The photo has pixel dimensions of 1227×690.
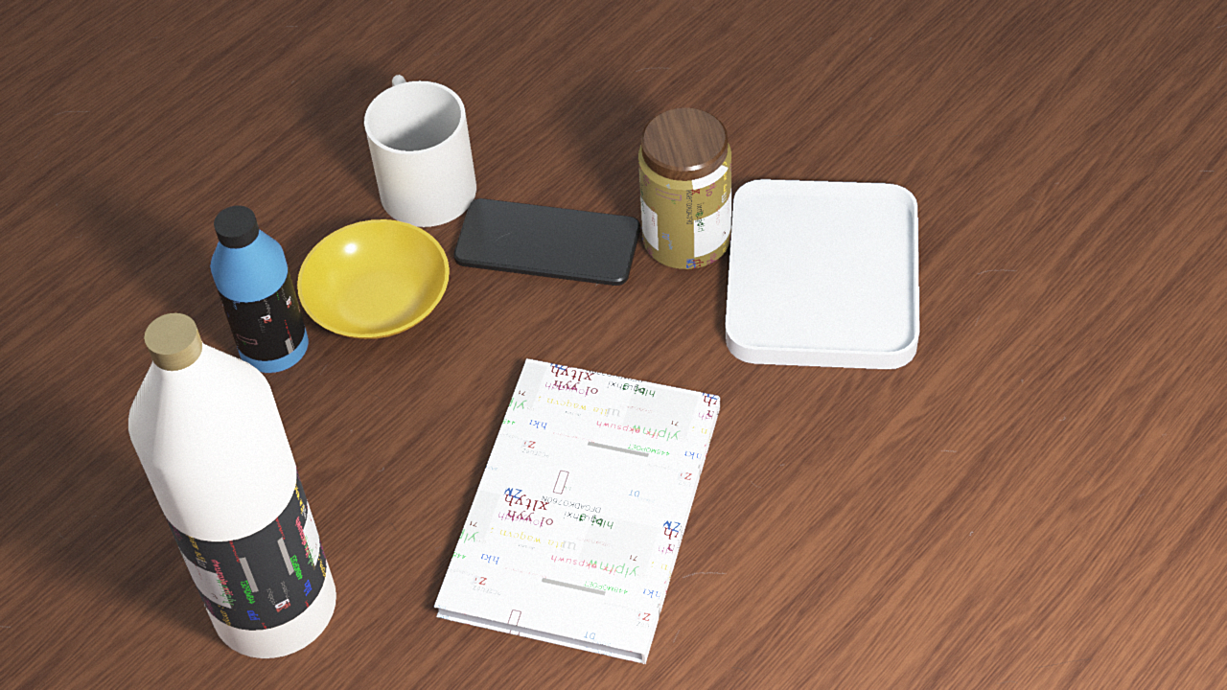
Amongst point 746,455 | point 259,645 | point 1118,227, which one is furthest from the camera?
point 1118,227

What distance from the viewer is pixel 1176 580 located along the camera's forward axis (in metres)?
1.299

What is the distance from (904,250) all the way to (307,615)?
551 mm

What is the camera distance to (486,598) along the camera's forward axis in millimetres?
1299

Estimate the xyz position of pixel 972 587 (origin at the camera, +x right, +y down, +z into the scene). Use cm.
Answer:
(24.9, 16.9, 130.3)

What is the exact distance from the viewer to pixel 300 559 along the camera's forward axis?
1232 millimetres

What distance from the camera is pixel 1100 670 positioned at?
1.261 metres

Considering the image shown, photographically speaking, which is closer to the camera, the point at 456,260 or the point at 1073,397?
the point at 1073,397

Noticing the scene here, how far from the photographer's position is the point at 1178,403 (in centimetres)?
138.8

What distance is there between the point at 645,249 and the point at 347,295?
240 mm

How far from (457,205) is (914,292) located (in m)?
0.373

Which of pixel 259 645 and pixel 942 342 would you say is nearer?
pixel 259 645

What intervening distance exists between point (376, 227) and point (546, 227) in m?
0.136

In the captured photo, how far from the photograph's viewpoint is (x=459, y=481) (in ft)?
4.514

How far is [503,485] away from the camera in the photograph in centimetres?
135.4

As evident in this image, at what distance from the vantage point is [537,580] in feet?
4.283

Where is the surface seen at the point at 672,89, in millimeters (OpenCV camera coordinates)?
(51, -219, 1609)

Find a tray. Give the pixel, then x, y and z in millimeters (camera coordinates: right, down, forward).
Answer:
[823,274], at (165, -55, 1474)

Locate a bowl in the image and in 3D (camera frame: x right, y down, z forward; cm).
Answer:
(373,279), at (-19.1, -5.2, 149.1)
